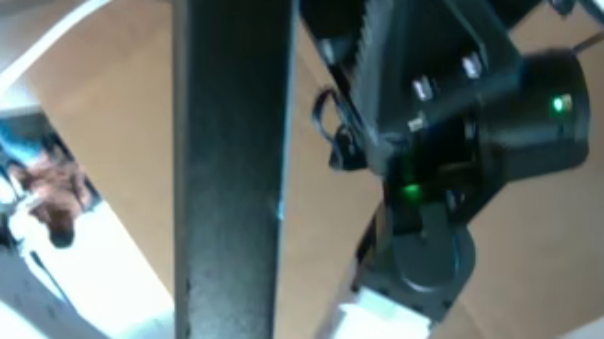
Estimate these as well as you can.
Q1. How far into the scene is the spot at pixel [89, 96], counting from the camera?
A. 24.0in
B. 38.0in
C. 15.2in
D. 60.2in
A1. B

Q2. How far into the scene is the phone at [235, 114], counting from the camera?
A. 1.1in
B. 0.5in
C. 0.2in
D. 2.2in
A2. D

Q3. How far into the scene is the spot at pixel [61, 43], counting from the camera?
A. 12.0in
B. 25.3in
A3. B

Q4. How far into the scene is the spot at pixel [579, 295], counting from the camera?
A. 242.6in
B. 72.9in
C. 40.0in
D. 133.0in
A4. C

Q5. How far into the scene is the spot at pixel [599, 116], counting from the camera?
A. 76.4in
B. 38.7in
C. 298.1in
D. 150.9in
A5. B

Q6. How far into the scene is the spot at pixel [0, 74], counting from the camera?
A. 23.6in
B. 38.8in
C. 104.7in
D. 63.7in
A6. A

